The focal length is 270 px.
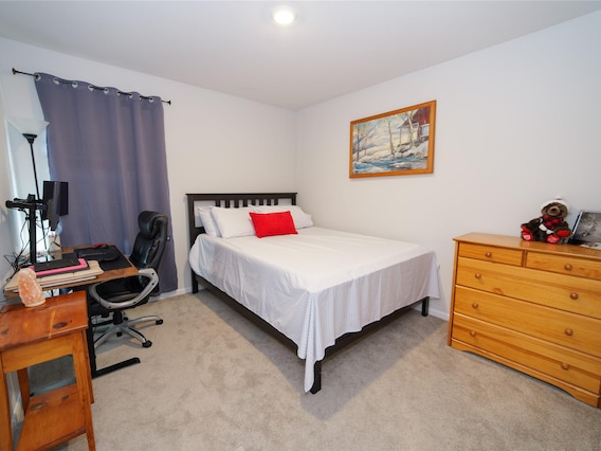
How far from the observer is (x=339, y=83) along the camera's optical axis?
2.99 meters

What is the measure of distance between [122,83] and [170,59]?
625 millimetres

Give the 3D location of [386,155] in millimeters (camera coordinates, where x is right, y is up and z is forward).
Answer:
(944, 770, 2975)

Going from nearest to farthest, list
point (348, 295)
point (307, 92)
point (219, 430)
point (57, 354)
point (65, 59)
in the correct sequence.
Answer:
point (57, 354), point (219, 430), point (348, 295), point (65, 59), point (307, 92)

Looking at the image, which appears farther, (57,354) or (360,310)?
(360,310)

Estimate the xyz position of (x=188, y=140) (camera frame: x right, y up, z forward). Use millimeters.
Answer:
(-1291, 983, 3128)

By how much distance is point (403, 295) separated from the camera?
230cm

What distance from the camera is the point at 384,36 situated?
6.81 feet

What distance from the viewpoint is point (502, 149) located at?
2.24 m

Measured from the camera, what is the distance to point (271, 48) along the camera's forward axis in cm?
225

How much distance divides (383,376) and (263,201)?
8.57ft

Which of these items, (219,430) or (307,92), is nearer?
(219,430)

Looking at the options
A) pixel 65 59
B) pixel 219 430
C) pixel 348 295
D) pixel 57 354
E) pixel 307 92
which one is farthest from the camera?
pixel 307 92

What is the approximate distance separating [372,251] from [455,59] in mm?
1866

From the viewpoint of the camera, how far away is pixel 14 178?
2.21 metres

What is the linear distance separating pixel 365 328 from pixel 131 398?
159cm

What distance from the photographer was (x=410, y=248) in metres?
2.46

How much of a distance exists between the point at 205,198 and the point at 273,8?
6.73ft

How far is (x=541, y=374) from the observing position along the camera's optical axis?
69.9 inches

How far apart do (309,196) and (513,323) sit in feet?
9.03

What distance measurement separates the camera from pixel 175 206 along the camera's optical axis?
3.11 m

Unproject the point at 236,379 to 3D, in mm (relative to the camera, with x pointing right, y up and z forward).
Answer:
(-431, -1035, 1821)

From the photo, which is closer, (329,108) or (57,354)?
(57,354)
